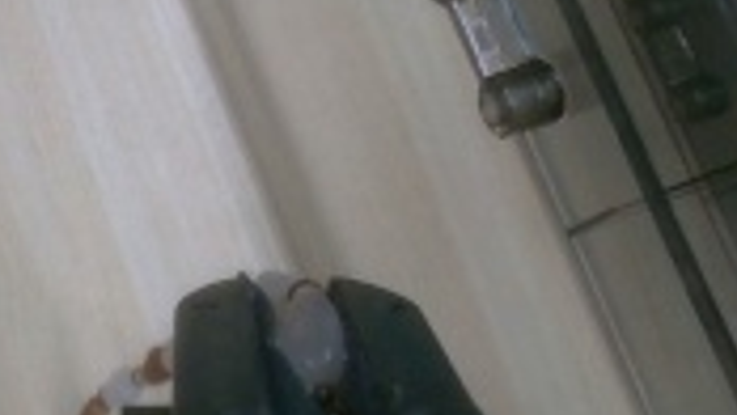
Compare the depth of point <10, 366> and point <645, 387>. Which is farther? Answer: point <645, 387>
Compare the depth of point <734, 74> and point <239, 103>. Which is farther? Answer: point <734, 74>
Camera distance of point <501, 256>? (in centimeters) A rough figure will do. Answer: 24
I'd like the distance from the camera to point <294, 31>. (in centimeters) A rough figure will do. Answer: 24
